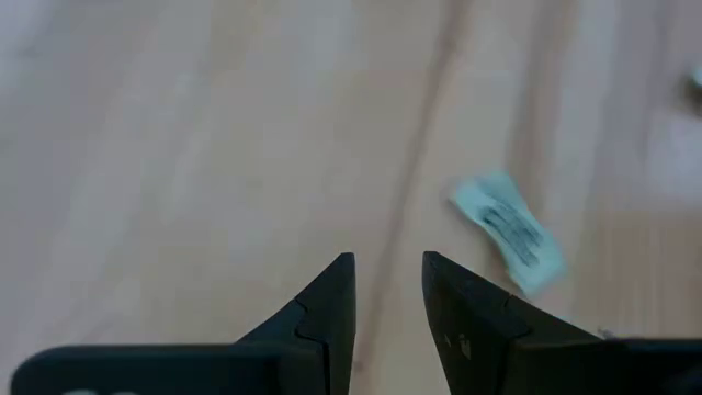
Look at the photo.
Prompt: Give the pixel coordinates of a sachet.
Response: (509, 232)

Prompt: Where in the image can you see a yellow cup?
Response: Not in this picture.

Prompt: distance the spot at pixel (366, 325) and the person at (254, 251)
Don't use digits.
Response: No person in view.

